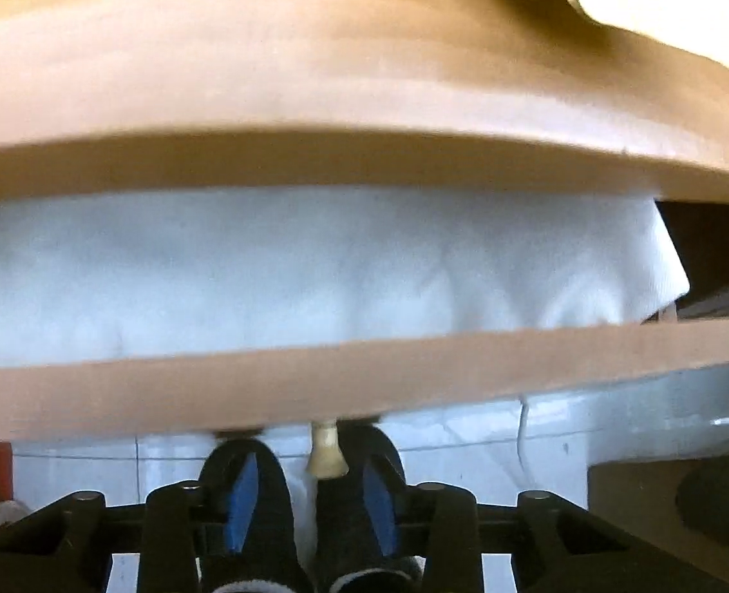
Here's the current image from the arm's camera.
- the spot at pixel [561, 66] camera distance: 0.093 m
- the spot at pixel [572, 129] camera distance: 0.089 m
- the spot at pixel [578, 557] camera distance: 0.064 m
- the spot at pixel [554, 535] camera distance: 0.073 m
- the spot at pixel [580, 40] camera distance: 0.100 m
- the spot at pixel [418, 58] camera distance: 0.081 m
